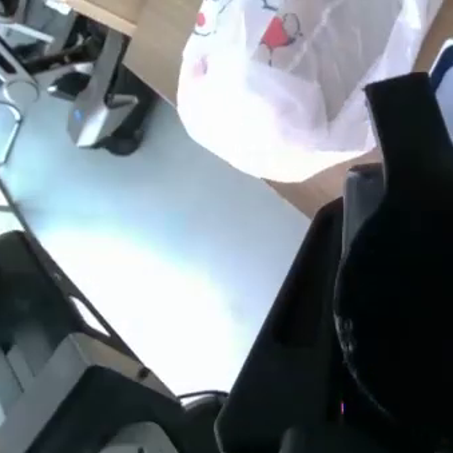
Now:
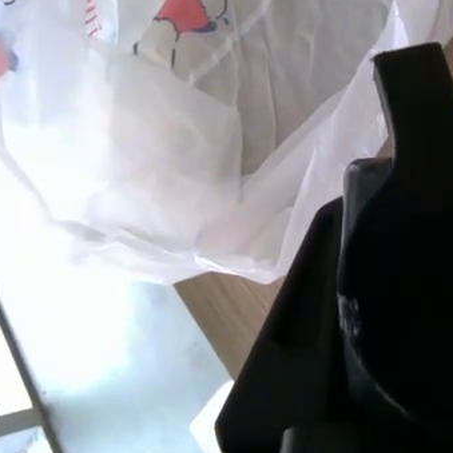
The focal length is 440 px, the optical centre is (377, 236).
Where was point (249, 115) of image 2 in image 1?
[325, 86]
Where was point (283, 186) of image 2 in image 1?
[357, 117]
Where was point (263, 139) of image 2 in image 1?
[338, 97]
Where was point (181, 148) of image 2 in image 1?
[289, 112]
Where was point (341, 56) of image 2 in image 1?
[377, 36]
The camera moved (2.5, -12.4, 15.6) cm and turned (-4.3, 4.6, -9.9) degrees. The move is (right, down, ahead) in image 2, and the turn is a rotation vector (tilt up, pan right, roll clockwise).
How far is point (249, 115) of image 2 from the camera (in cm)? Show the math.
In image 1: (325, 86)
Lens distortion: small
Corrected for the turn = (325, 86) rotated by (4.3, -4.6, 9.9) degrees = (318, 36)
Shift in y = 36 - 115 = -79 px
Pixels from centre = 36 - 236 = -200 px
Depth = (focal length * move down - pixels from centre * move ahead) / shift = (440 * (-12.4) - (-200) * 15.6) / (-79) = (-5456 - (-3120)) / (-79) = -2336 / (-79) = 29.6 cm
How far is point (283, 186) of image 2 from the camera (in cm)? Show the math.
In image 1: (357, 117)
Lens distortion: small
Corrected for the turn = (357, 117) rotated by (4.3, -4.6, 9.9) degrees = (345, 75)
Shift in y = 75 - 186 = -111 px
Pixels from centre = 75 - 236 = -161 px
Depth = (focal length * move down - pixels from centre * move ahead) / shift = (440 * (-12.4) - (-161) * 15.6) / (-111) = (-5456 - (-2511.6)) / (-111) = -2944.4 / (-111) = 26.5 cm
